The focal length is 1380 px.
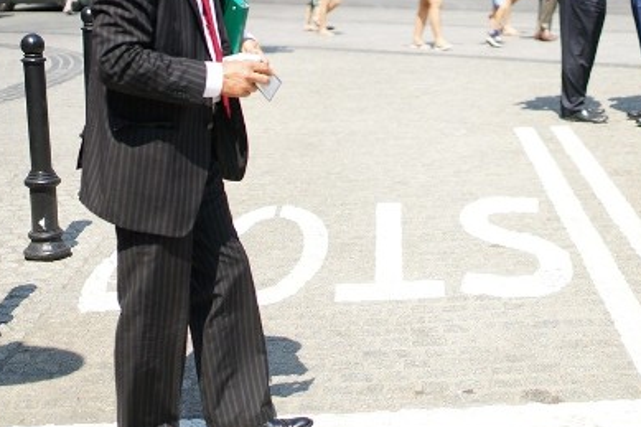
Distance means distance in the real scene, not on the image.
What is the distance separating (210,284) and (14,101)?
30.3 feet

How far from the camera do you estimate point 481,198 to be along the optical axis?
792 cm

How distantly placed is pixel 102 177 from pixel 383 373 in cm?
160

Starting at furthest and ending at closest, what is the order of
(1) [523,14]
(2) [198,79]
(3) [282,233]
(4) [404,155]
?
(1) [523,14] > (4) [404,155] > (3) [282,233] > (2) [198,79]

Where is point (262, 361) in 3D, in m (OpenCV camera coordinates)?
(-0.17, 0.46, 4.31)

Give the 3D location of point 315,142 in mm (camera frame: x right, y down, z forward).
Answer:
(-35, -517, 10100)

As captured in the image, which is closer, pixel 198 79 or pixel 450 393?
pixel 198 79

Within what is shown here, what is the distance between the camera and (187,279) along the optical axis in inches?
158

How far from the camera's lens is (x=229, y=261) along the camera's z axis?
4.16m

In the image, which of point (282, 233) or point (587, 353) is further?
point (282, 233)

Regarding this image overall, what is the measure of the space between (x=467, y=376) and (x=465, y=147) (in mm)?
4779

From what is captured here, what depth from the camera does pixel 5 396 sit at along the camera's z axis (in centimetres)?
501

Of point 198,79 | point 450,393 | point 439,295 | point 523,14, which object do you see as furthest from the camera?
point 523,14

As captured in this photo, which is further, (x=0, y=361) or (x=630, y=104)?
(x=630, y=104)

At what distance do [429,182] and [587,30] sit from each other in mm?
2192

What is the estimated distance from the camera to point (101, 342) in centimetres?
559

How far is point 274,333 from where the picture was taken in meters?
5.58

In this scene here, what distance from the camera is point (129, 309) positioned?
3985 millimetres

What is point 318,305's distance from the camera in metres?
5.96

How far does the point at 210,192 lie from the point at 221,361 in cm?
53

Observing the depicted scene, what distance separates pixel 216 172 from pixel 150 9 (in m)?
0.58

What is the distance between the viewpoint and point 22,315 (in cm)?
604

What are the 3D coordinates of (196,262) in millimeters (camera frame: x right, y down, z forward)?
(-364, 145, 4152)
